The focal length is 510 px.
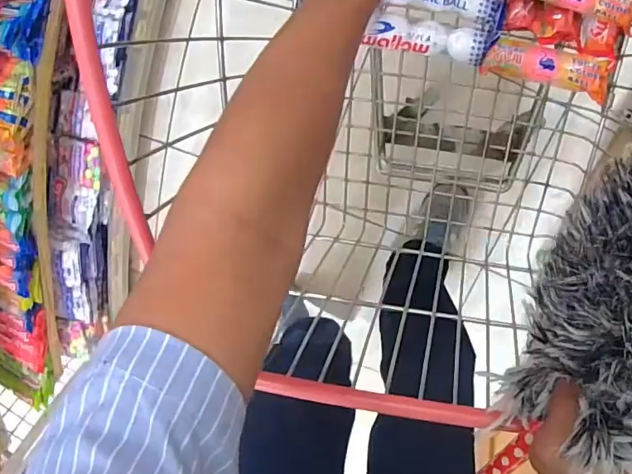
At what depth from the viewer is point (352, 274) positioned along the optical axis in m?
0.88

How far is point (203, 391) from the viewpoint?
177mm

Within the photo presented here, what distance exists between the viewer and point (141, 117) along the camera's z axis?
1.02 metres

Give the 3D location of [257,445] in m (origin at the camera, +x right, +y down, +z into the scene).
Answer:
(-0.069, 0.211, 0.499)

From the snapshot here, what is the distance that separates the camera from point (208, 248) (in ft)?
0.67

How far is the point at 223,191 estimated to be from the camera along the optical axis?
0.705ft

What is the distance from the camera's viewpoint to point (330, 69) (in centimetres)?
29.0

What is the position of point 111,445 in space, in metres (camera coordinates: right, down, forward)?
(-0.073, 0.065, 0.153)

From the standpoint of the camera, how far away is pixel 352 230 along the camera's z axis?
3.140ft

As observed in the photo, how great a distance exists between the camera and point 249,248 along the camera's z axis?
8.33 inches

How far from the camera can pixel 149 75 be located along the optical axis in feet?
3.21
